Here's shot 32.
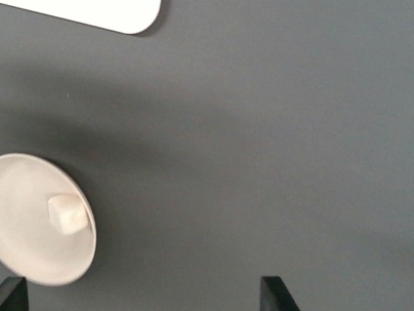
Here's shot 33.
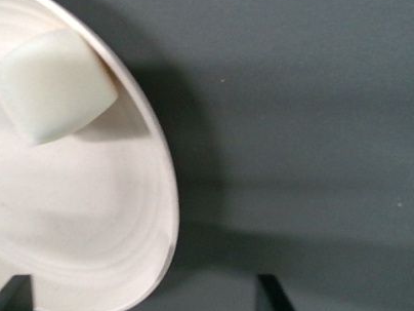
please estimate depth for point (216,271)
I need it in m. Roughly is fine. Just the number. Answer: 0.22
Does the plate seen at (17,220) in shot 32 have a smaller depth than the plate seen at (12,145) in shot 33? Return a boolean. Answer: False
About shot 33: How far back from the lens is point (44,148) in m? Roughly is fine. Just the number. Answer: 0.21
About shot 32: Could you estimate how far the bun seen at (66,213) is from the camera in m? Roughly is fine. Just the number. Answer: 0.52
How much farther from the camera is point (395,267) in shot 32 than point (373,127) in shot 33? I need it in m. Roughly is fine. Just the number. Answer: 0.29
